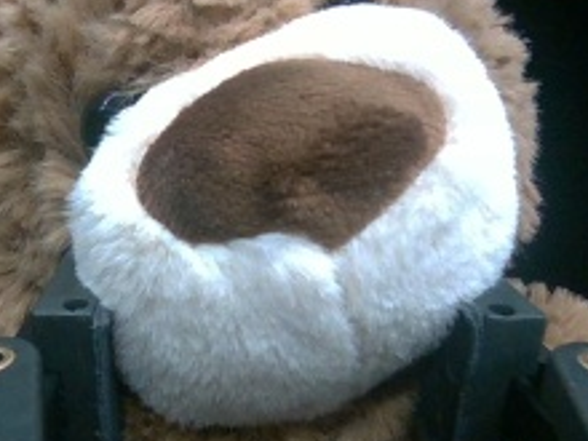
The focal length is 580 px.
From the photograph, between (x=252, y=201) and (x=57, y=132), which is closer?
(x=252, y=201)

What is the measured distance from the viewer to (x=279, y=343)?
80mm

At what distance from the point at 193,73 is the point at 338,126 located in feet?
0.085

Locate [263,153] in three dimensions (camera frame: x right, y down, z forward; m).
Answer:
(-0.004, -0.009, 0.079)

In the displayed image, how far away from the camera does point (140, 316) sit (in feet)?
0.263

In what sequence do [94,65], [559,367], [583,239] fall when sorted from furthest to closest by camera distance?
1. [583,239]
2. [94,65]
3. [559,367]

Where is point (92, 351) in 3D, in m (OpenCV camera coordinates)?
(-0.028, 0.018, 0.077)

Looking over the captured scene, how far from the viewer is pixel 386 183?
0.081m

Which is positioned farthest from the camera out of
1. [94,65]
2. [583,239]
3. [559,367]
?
[583,239]

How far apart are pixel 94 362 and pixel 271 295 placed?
0.026m

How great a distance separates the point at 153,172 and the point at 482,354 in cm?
5.2

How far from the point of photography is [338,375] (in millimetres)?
83

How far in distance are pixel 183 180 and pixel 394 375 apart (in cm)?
4.4

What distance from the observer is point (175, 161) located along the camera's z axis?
0.266ft

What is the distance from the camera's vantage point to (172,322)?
0.080m

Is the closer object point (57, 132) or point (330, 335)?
point (330, 335)

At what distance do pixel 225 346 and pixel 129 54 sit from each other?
51 millimetres

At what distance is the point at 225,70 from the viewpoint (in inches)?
3.46

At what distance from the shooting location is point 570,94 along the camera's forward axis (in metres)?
1.341

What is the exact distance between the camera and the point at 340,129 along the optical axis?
0.080 meters

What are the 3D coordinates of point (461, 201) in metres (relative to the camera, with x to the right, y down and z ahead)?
(0.022, -0.002, 0.084)

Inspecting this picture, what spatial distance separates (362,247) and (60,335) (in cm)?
4.3

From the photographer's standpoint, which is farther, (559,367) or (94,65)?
(94,65)
